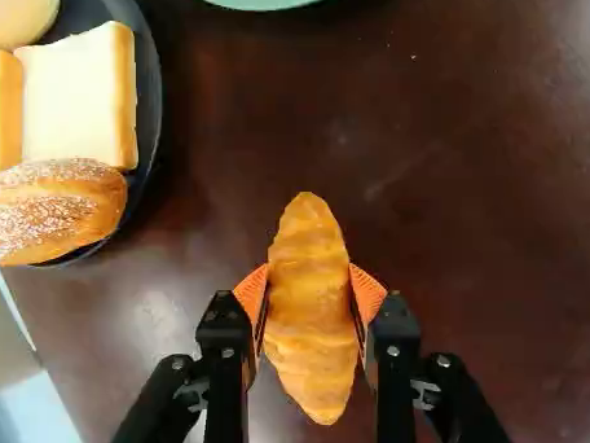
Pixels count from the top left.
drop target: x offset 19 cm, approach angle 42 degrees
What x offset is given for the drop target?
The x offset given for the drop target is 19 cm.
What's the depth of the spot at pixel (373, 359) in this frame? (in cm) Round it. Write numbers in words.
Thirteen centimetres
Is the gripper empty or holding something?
Holding something
Between the spot at (44, 214) and the black plate at (150, 101), which is at greater depth?
The black plate
Please give distance of the spot at pixel (373, 359) from the spot at (44, 214). (in cm) Round it. Write numbers in words.
Twenty-one centimetres
camera to the spot at pixel (95, 91) distance pls
(in cm) Round it. Write numbers in words.
Twenty-four centimetres
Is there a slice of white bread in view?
Yes
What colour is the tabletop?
Dark brown
